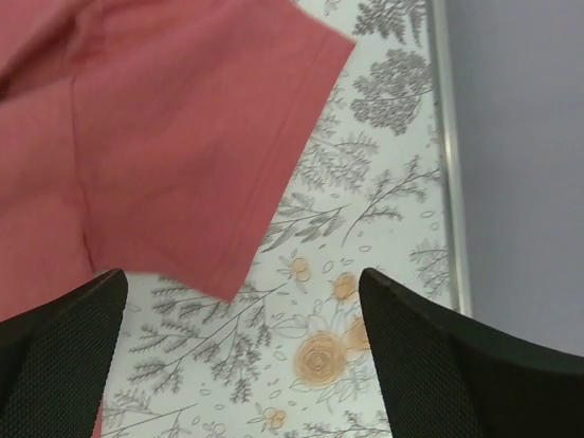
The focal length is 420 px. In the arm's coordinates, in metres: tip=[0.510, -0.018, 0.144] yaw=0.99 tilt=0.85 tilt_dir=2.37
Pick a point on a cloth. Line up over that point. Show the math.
Cloth: at (110, 116)
Where the gripper would land: (204, 246)
Gap right in the image ≈ -0.058 m
Gap up in the image ≈ 0.081 m
Image right, in the arm's axes = (cos(yaw), sin(yaw)) = (cos(0.99), sin(0.99)) = (0.549, 0.836)
Image up, in the arm's axes = (-sin(yaw), cos(yaw)) = (-0.836, 0.549)
Move = gap right * image right + gap up * image up = -0.058 * (0.549, 0.836) + 0.081 * (-0.836, 0.549) = (-0.100, -0.004) m
Goal = tip + move = (0.510, -0.018) + (-0.100, -0.004) = (0.410, -0.022) m
Distance to move = sqrt((-0.100)^2 + (-0.004)^2) = 0.100 m
Lined up before moving (within 0.02 m)? 0.100 >= 0.02, so no
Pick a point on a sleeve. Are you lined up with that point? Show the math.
Sleeve: at (189, 143)
Where the gripper would land: (204, 246)
Gap right in the image ≈ -0.010 m
Gap up in the image ≈ 0.066 m
Image right, in the arm's axes = (cos(yaw), sin(yaw)) = (cos(0.99), sin(0.99)) = (0.549, 0.836)
Image up, in the arm's axes = (-sin(yaw), cos(yaw)) = (-0.836, 0.549)
Move = gap right * image right + gap up * image up = -0.010 * (0.549, 0.836) + 0.066 * (-0.836, 0.549) = (-0.061, 0.028) m
Goal = tip + move = (0.510, -0.018) + (-0.061, 0.028) = (0.449, 0.010) m
Distance to move = sqrt((-0.061)^2 + 0.028^2) = 0.067 m
Lined up (within 0.02 m)? 0.067 >= 0.02, so no
